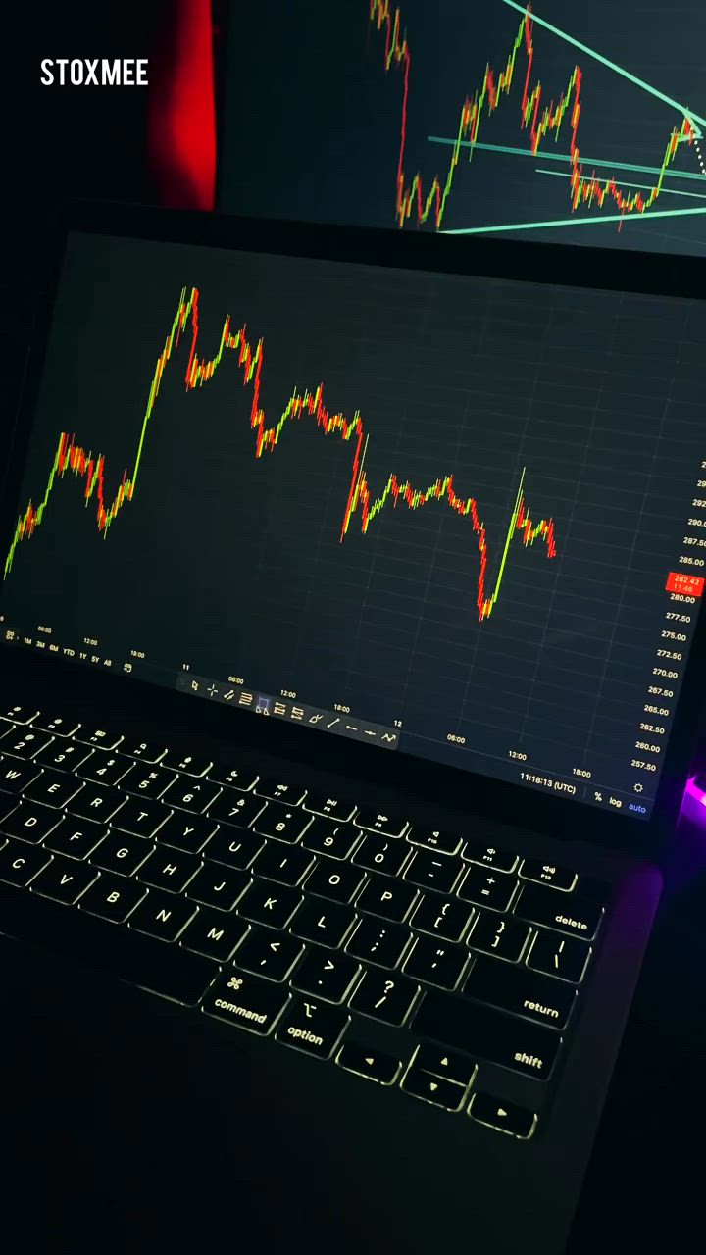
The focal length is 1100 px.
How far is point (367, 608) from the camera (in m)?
0.39
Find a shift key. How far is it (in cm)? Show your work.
Location: (487, 1034)
Edges: (419, 1011), (555, 1057)
Size in the image = √((555 − 419)² + (1057 − 1011)²) = 144 px
Actual size ≈ 3.8 cm
Depth = focal length × actual size / size in the image = 1100 × 3.8 / 144 = 29.0 cm
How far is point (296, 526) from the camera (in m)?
0.40
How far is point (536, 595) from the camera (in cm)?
37.3
